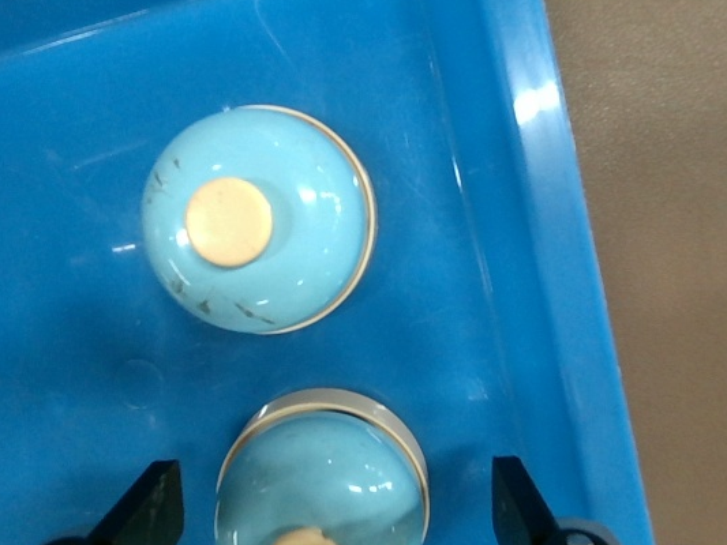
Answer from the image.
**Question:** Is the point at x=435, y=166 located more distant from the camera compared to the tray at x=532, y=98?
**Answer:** Yes.

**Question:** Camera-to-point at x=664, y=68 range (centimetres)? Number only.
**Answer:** 15.0

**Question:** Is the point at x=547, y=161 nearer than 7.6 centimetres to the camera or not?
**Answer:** No.

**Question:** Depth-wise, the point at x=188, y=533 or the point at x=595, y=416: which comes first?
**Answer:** point at x=595, y=416

